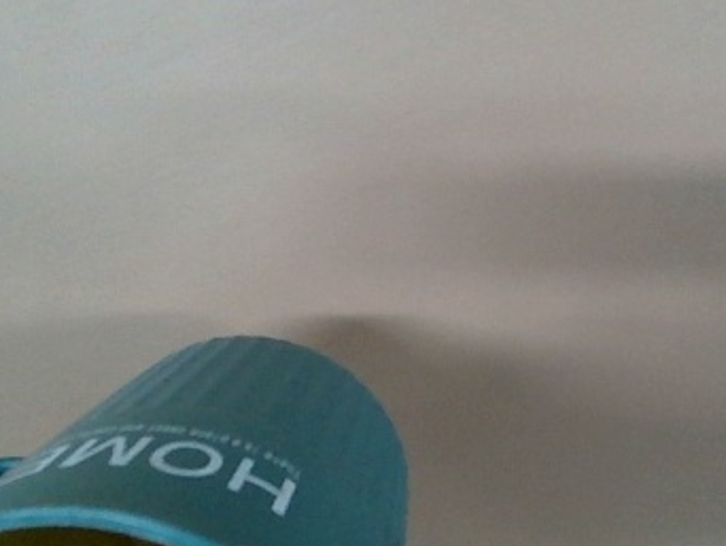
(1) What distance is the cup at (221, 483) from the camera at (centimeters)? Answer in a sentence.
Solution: The camera sees the cup at (221, 483) at a depth of 12.0 centimeters.
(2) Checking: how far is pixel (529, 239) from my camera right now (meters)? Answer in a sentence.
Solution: Along the camera's viewing axis, pixel (529, 239) is 0.223 meters out.
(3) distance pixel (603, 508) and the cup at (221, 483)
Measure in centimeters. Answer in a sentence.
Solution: The direct distance between pixel (603, 508) and the cup at (221, 483) works out to 15.7 centimeters.
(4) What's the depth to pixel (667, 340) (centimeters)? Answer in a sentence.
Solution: In camera coordinates, pixel (667, 340) has a depth of 22.5 centimeters.
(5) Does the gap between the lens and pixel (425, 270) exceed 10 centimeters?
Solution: yes
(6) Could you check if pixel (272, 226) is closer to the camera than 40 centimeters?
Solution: yes
